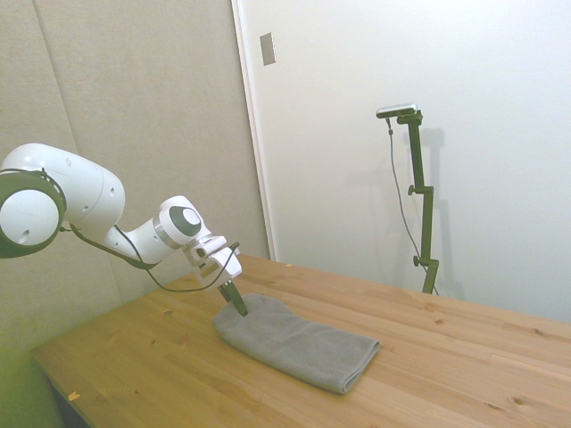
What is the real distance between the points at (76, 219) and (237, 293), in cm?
43.2
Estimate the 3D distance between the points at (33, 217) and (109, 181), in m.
0.19
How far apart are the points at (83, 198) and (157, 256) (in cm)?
28.2
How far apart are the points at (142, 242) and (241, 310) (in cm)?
29.5
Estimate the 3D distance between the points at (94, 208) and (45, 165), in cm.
10.0
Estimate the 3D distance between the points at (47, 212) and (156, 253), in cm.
37.3
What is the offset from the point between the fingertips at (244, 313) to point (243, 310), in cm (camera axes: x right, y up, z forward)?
-0.1, 1.1, -1.4
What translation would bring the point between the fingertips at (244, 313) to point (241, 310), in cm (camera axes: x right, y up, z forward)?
-0.5, 1.2, -1.7
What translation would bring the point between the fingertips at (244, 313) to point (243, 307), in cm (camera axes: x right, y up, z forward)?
-0.1, 1.9, -1.2
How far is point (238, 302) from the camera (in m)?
0.90
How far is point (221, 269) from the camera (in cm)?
85.0
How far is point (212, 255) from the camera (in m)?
0.84
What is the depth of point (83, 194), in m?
0.56
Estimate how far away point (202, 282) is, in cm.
96.8
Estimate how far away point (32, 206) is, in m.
0.43
